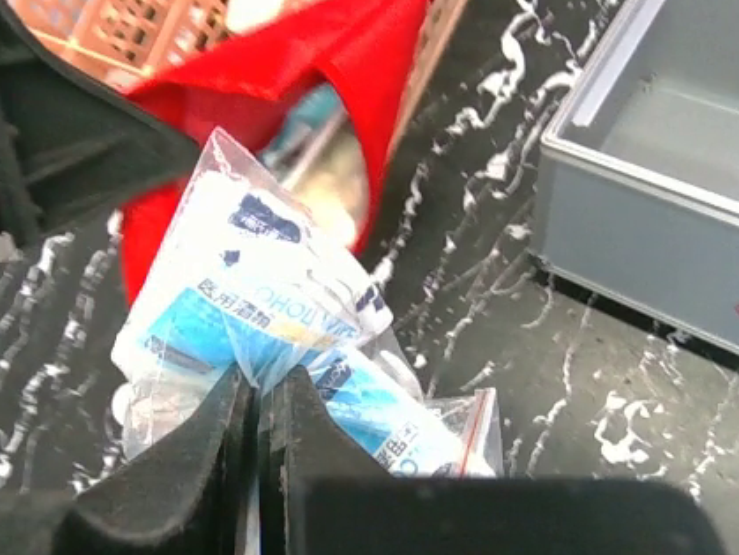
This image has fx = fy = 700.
Any idea how far the spot at pixel (23, 150) is from the spot at pixel (593, 20) (millimetres)? Digits only. Answer: 397
camera to the spot at pixel (452, 300) distance pls
Give it in millimetres. Digits only. Answer: 482
Find the difference in distance from the camera, the spot at pixel (90, 6) versus the spot at pixel (23, 150). Give it in millimetres. Digits only. Answer: 286
